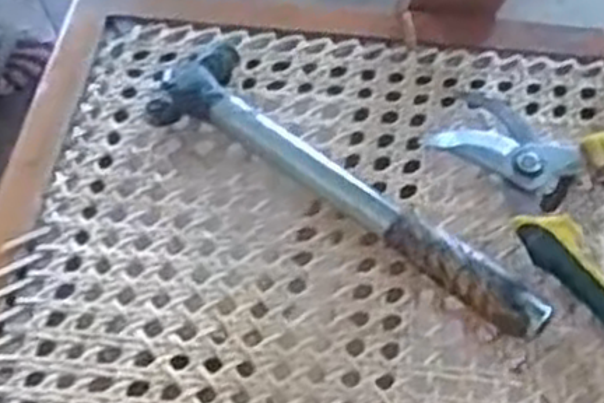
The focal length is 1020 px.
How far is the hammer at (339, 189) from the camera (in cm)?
49.5
